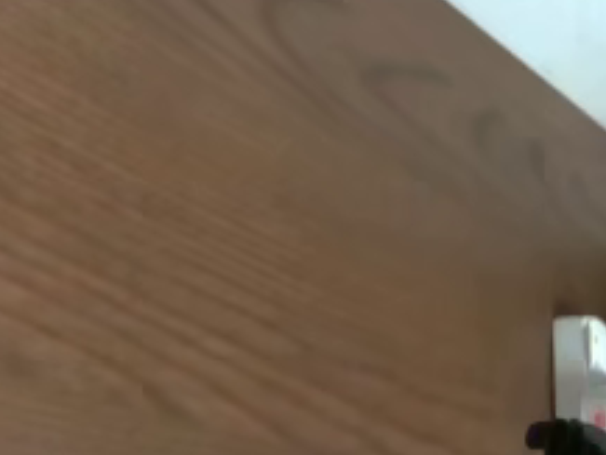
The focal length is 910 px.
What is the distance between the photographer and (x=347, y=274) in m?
0.566

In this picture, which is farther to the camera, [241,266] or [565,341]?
[565,341]

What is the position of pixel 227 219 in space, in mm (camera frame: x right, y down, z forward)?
(-42, -5, 490)

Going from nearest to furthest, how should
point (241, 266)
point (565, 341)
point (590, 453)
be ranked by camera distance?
point (590, 453)
point (241, 266)
point (565, 341)

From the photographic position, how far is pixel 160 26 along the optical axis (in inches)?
18.57

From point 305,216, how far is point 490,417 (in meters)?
0.224

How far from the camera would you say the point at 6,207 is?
1.251 feet

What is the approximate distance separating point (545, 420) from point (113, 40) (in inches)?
18.22

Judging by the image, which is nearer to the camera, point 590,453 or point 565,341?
point 590,453

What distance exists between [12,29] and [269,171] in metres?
0.180

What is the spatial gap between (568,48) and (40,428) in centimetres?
57.3

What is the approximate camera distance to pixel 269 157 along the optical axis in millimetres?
525

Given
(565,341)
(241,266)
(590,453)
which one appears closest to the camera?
(590,453)

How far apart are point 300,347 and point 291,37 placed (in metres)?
0.187

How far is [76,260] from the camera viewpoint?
0.408 m

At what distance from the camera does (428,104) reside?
2.218 feet

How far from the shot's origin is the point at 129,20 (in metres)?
0.454

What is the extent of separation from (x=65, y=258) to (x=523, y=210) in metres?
0.456

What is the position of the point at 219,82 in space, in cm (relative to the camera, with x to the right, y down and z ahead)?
(-4.8, -8.1, 50.2)

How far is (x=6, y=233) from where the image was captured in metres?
0.380

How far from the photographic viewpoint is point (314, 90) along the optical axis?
1.868ft

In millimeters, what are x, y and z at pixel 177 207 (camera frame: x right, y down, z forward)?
(-65, -10, 463)
